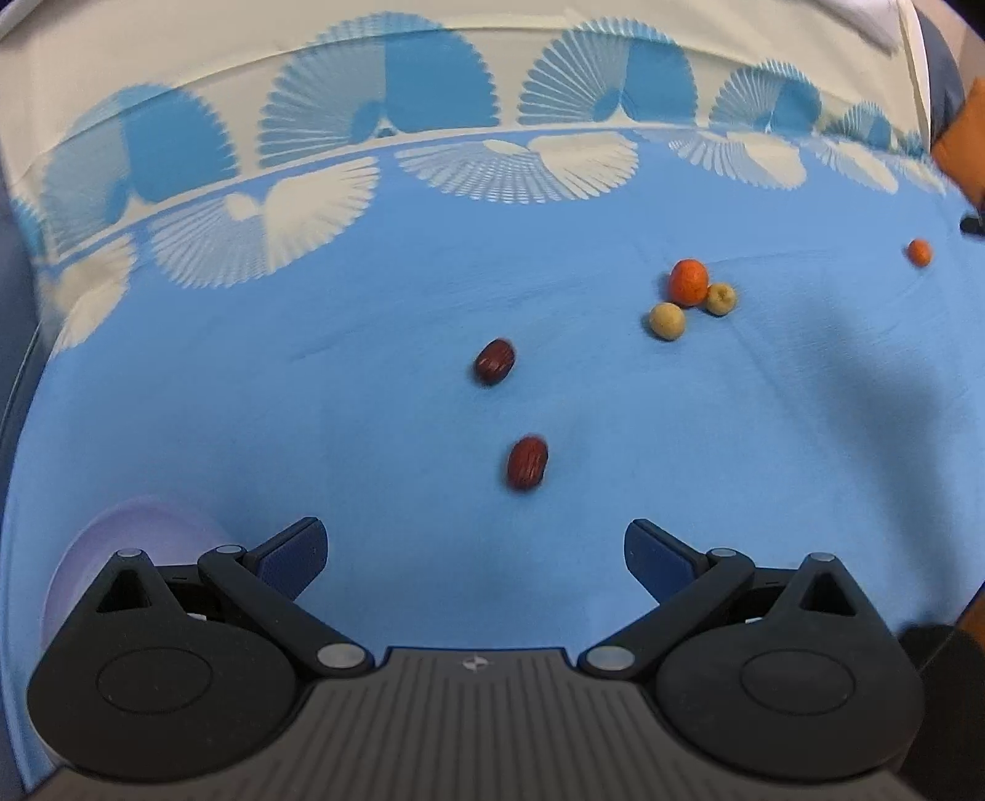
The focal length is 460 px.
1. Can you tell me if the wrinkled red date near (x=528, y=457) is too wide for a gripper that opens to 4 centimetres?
no
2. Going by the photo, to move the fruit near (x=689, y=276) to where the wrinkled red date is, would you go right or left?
left
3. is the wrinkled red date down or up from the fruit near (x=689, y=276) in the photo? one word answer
down
